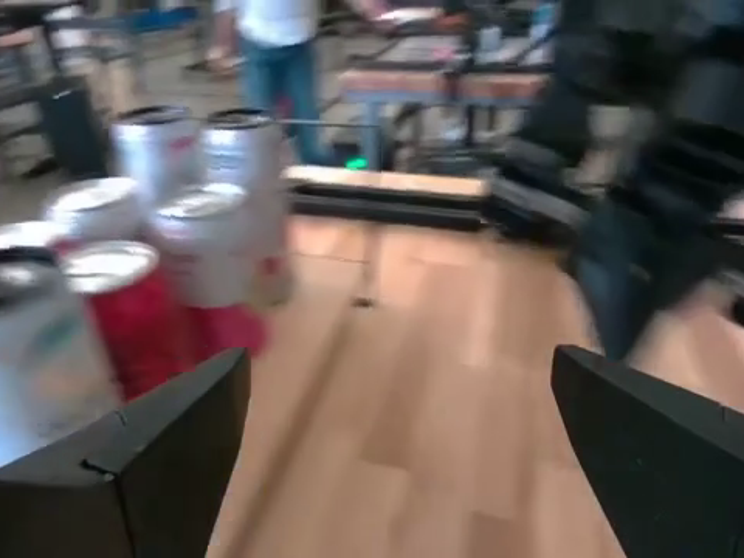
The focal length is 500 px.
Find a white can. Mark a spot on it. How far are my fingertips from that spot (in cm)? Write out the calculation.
Where the fingertips would meet: pixel (406, 371), depth ≈ 11.0 cm
White can: pixel (203, 219), depth ≈ 31.3 cm
Forward = object depth − fingertip depth = 31.3 − 11.0 = 20.3 cm
Right of the fingertips ≈ -10.8 cm
Down from the fingertips ≈ -5.9 cm
Total distance = √(forward² + right² + down²) = √(20.3² + (-10.8)² + (-5.9)²) = 23.7 cm
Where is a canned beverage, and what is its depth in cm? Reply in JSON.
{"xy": [96, 208], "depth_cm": 32.8}
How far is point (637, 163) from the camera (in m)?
0.255
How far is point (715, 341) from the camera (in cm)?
45.4
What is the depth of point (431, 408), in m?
0.396
